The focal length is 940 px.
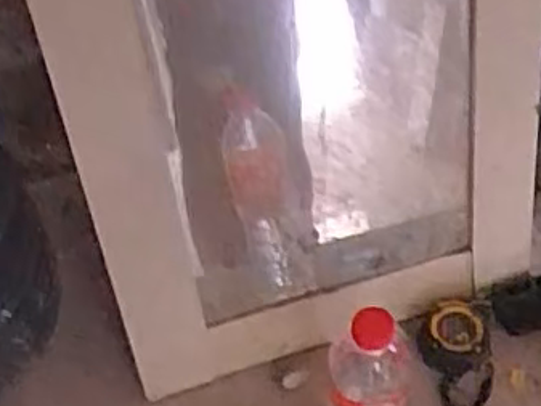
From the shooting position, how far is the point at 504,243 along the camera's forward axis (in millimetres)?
886

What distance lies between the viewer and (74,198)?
2.648ft

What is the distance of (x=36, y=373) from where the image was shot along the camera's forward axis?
32.95 inches

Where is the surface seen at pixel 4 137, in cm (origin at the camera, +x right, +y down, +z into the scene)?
(-21.0, -5.2, 80.0)

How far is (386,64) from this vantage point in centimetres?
75.5

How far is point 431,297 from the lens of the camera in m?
0.90

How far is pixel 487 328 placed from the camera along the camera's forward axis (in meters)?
0.86

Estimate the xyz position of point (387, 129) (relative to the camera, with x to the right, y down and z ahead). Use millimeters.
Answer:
(100, -63, 799)

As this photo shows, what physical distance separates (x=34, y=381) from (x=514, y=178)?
1.507 feet

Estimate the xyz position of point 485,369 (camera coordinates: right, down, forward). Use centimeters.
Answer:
(20.3, 15.8, 86.4)

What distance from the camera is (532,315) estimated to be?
889 mm

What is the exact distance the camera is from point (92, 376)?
33.13 inches

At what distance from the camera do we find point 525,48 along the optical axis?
31.89 inches
